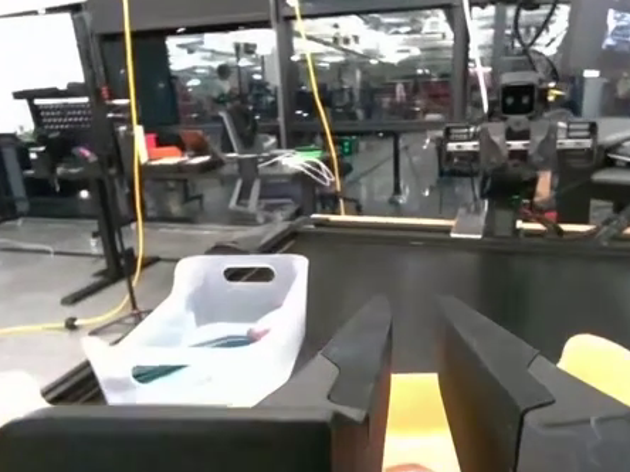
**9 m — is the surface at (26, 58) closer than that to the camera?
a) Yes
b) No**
a

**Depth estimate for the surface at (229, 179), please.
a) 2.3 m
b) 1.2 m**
a

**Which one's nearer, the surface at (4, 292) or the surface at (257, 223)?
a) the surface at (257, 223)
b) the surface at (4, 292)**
b

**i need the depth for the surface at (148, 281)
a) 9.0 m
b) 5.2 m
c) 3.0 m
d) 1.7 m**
c

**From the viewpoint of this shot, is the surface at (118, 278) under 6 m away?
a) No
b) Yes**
b

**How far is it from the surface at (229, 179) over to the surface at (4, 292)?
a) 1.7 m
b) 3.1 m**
a

